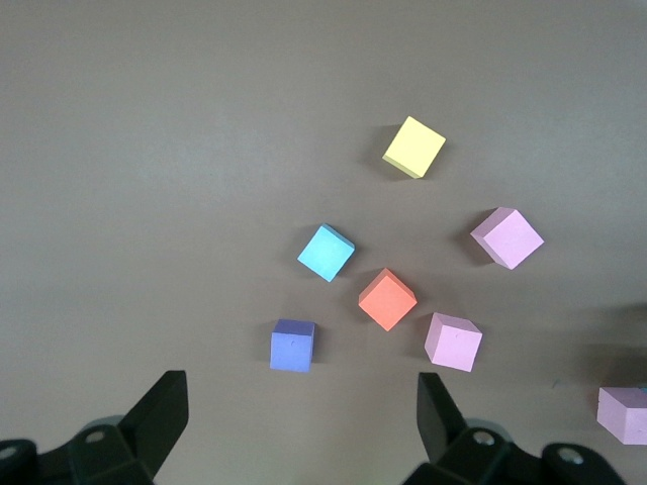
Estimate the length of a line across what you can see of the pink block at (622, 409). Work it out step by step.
True span ~ 8.0 cm
Edge pixels: (622, 388), (622, 442)
Apparent span = 442 - 388 = 54 px
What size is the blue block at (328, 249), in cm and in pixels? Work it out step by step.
True span ~ 6.6 cm
Edge pixels: (313, 271), (340, 234)
Apparent span = sqrt((340 - 313)**2 + (271 - 234)**2) = 46 px
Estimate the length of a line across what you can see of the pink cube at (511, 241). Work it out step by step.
True span ~ 7.7 cm
Edge pixels: (489, 217), (526, 258)
Apparent span = sqrt((526 - 489)**2 + (258 - 217)**2) = 55 px
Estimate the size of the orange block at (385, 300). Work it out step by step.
True span ~ 6.7 cm
Edge pixels: (371, 316), (402, 283)
Apparent span = sqrt((402 - 371)**2 + (316 - 283)**2) = 45 px
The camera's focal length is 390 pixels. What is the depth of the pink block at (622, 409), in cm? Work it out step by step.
Distance from the camera = focal length * true span / apparent span = 390 * 8.0 / 54 = 57.8 cm
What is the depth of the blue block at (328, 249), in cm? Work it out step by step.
Distance from the camera = focal length * true span / apparent span = 390 * 6.6 / 46 = 56.0 cm
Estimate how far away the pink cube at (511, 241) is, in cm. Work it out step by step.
Distance from the camera = focal length * true span / apparent span = 390 * 7.7 / 55 = 54.6 cm
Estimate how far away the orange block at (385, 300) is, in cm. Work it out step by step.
Distance from the camera = focal length * true span / apparent span = 390 * 6.7 / 45 = 58.1 cm
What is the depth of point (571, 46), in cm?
56.2
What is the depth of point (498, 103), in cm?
57.9
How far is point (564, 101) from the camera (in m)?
0.574
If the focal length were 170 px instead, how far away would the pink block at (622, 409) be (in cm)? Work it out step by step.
Distance from the camera = focal length * true span / apparent span = 170 * 8.0 / 54 = 25.2 cm
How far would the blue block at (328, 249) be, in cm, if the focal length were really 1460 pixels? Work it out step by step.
Distance from the camera = focal length * true span / apparent span = 1460 * 6.6 / 46 = 209.5 cm
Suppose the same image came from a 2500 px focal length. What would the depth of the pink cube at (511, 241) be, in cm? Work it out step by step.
Distance from the camera = focal length * true span / apparent span = 2500 * 7.7 / 55 = 350.0 cm
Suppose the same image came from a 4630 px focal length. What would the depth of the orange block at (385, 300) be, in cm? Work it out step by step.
Distance from the camera = focal length * true span / apparent span = 4630 * 6.7 / 45 = 689.4 cm
